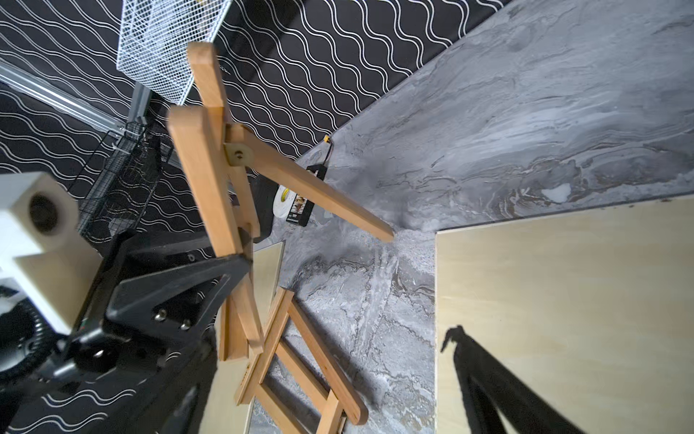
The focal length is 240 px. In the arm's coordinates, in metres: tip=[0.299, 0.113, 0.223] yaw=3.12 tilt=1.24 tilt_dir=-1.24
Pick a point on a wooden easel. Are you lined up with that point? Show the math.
Wooden easel: pixel (237, 151)
Spot straight below the gripper: (506, 382)
Offset right in the picture ≈ -0.065 m
Offset up in the picture ≈ 0.127 m
Picture right, in the arm's axes = (cos(yaw), sin(yaw)) = (cos(3.12), sin(3.12)) = (-1.000, 0.022)
Picture up, in the arm's axes = (-sin(yaw), cos(yaw)) = (-0.022, -1.000)
Move = offset right · picture right + offset up · picture up = -0.065 · (-1.000, 0.022) + 0.127 · (-0.022, -1.000) = (0.062, -0.128) m
Goal = tip + move = (0.299, 0.113) + (0.062, -0.128) = (0.361, -0.015) m
Length of the move = √(0.062² + (-0.128)²) = 0.142 m
Lined up (within 0.02 m)? 0.142 ≥ 0.02, so no
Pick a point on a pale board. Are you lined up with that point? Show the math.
Pale board: pixel (569, 291)
Spot straight below the gripper: (506, 382)
Offset right in the picture ≈ 0.071 m
Offset up in the picture ≈ 0.059 m
Picture right, in the arm's axes = (cos(yaw), sin(yaw)) = (cos(3.12), sin(3.12)) = (-1.000, 0.022)
Picture up, in the arm's axes = (-sin(yaw), cos(yaw)) = (-0.022, -1.000)
Move = offset right · picture right + offset up · picture up = 0.071 · (-1.000, 0.022) + 0.059 · (-0.022, -1.000) = (-0.072, -0.057) m
Goal = tip + move = (0.299, 0.113) + (-0.072, -0.057) = (0.227, 0.056) m
Length of the move = √((-0.072)² + (-0.057)²) = 0.092 m
Lined up (within 0.02 m)? 0.092 ≥ 0.02, so no
